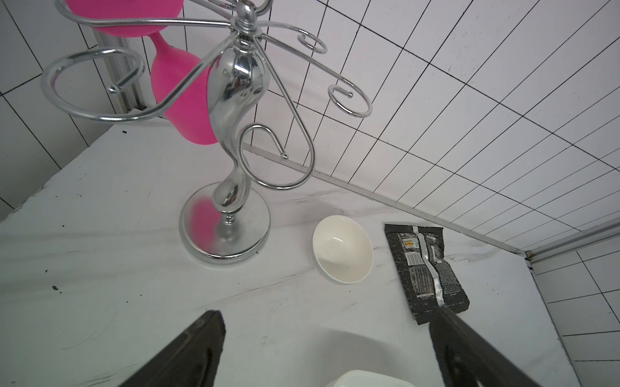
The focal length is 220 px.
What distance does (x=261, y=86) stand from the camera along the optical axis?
0.20 meters

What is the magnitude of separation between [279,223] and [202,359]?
35.6cm

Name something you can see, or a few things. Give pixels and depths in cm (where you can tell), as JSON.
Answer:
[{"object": "pink glass", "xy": [182, 104]}, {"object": "small white bowl", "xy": [342, 252], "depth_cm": 43.6}, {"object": "flat black foil pouch", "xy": [426, 271], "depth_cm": 48.9}, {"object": "chrome rack", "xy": [231, 134], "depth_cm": 23.0}]

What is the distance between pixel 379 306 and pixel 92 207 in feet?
1.68

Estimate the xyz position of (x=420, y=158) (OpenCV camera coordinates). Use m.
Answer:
(0.233, -0.079, 0.512)

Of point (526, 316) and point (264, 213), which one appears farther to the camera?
point (526, 316)

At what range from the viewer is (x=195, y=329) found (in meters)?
0.08

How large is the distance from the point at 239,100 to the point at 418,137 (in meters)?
0.40

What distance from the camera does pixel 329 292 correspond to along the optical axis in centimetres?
40.0

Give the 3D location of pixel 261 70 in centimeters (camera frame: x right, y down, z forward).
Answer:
(-5.3, -10.3, 19.1)

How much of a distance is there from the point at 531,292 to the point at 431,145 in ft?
1.73

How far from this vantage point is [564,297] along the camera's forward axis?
0.63 metres

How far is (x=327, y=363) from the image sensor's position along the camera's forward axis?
34.1cm

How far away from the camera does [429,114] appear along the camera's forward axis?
434 millimetres

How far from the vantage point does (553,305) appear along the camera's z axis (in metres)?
0.64

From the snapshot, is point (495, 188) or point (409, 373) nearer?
point (409, 373)

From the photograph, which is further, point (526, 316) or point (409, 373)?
point (526, 316)

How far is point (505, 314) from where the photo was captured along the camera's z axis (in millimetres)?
534
